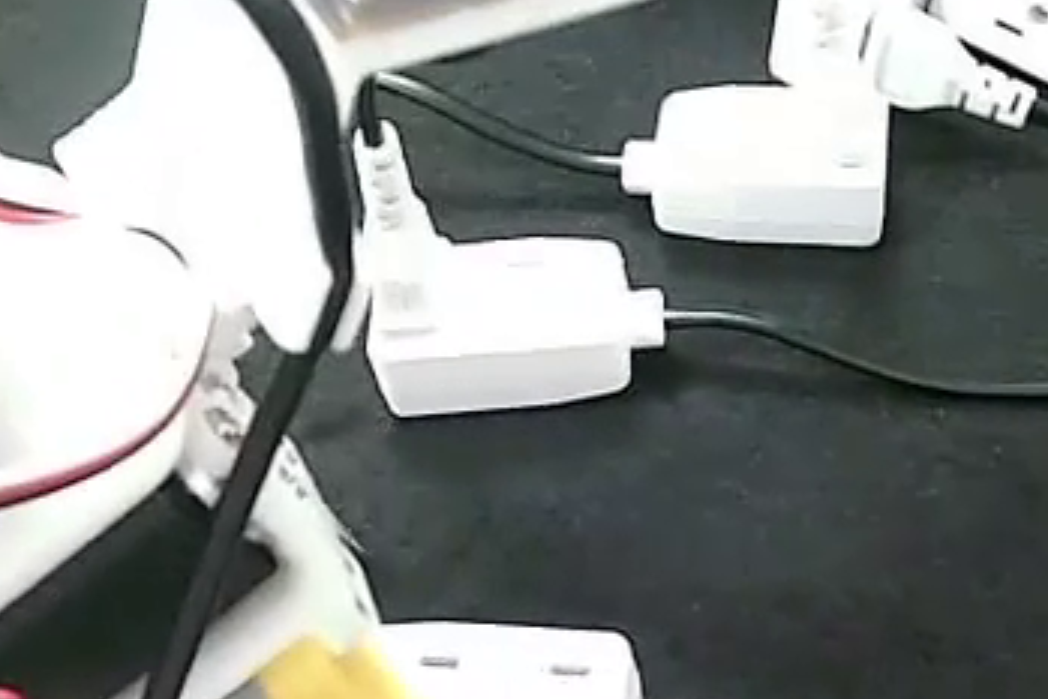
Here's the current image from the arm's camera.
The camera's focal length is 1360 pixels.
Operator: Tell me how wide the small white plug near x=746, y=163 is.
Robot: 30mm
Operator: What is the longest measurement of the small white plug near x=746, y=163?
Robot: 54mm
